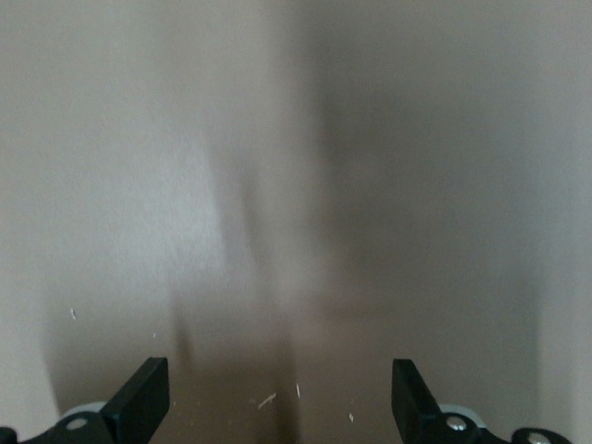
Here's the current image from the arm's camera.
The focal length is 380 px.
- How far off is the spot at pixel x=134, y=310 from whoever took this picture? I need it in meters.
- 0.266 m
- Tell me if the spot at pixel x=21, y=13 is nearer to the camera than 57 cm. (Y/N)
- Y
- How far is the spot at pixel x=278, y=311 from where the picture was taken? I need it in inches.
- 10.7 in
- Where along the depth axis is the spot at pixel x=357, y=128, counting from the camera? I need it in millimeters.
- 255 mm
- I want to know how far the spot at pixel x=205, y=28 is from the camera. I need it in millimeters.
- 240 mm
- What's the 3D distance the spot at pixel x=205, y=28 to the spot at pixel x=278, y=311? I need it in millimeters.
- 194 mm
